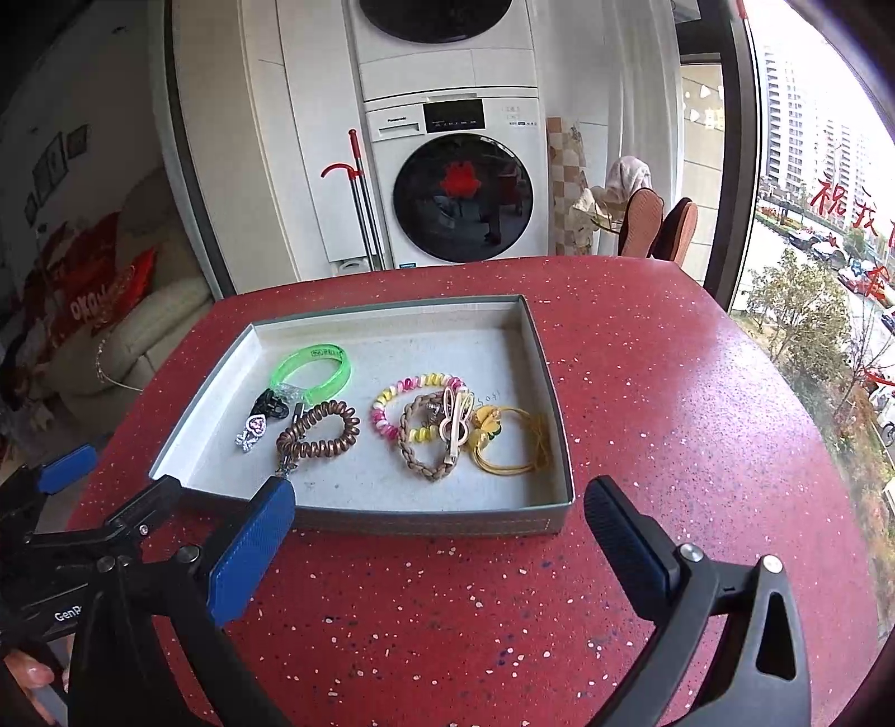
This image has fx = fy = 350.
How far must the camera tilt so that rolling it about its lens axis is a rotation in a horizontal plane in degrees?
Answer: approx. 51 deg
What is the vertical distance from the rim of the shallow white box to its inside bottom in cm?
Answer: approx. 3.2 centimeters
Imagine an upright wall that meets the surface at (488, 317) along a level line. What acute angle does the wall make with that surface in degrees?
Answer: approx. 11 deg
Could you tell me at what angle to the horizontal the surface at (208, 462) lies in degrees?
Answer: approx. 1 deg
